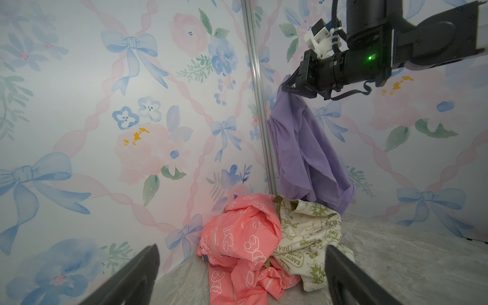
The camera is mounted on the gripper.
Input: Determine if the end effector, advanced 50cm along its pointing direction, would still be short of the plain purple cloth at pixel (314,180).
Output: nope
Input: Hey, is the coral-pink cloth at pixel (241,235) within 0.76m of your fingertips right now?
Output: yep
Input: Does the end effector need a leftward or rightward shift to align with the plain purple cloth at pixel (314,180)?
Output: I'm going with right.
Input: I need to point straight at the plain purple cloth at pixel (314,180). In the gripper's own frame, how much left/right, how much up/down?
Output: Shift 19.3cm right and 15.9cm down.
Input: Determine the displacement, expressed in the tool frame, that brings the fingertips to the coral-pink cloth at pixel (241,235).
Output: You'd move 0.7cm right, 29.0cm down and 25.4cm forward.
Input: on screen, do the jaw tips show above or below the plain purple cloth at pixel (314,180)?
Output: In the photo, the jaw tips are below the plain purple cloth at pixel (314,180).
